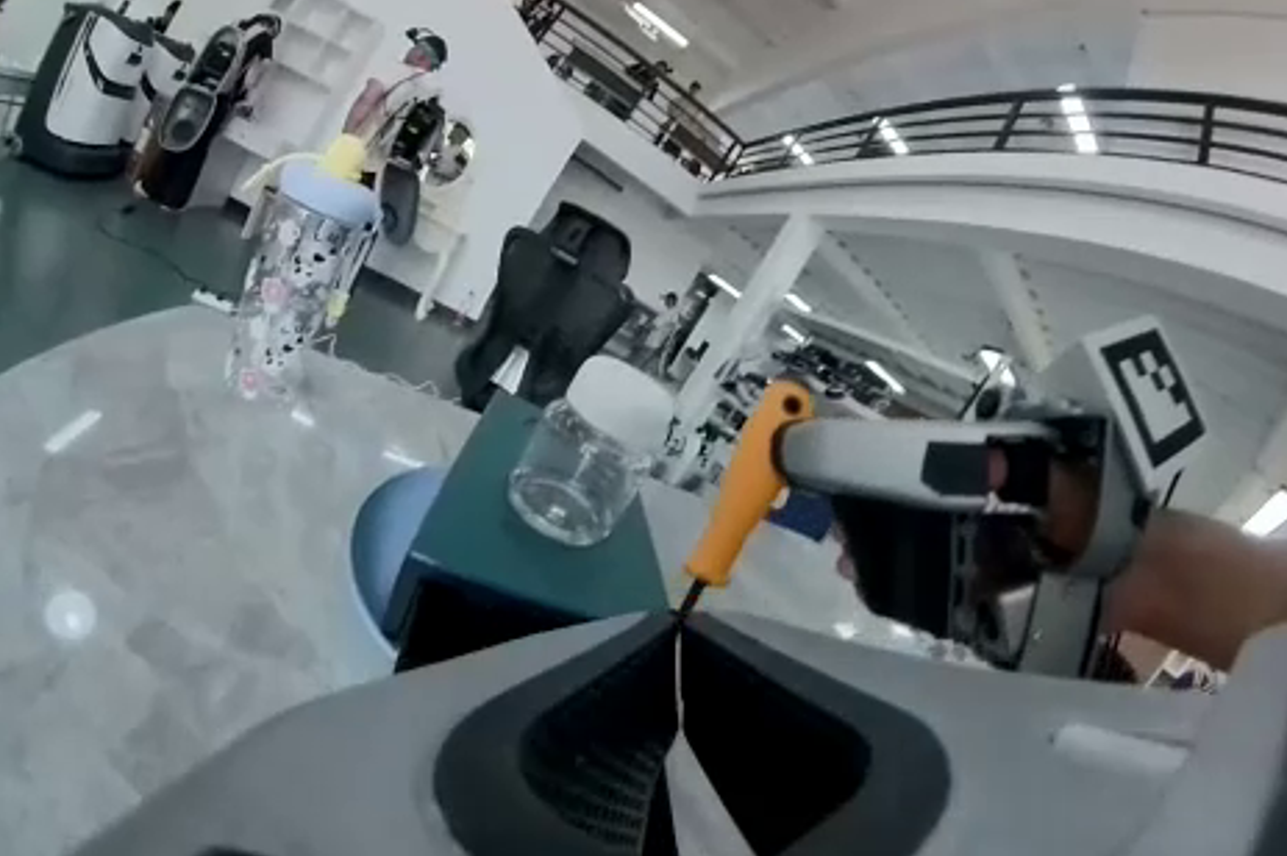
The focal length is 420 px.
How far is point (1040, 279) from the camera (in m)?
2.366
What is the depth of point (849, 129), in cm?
401.5
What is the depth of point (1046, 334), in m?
2.884
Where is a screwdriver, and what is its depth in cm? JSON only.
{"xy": [746, 490], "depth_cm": 16.0}
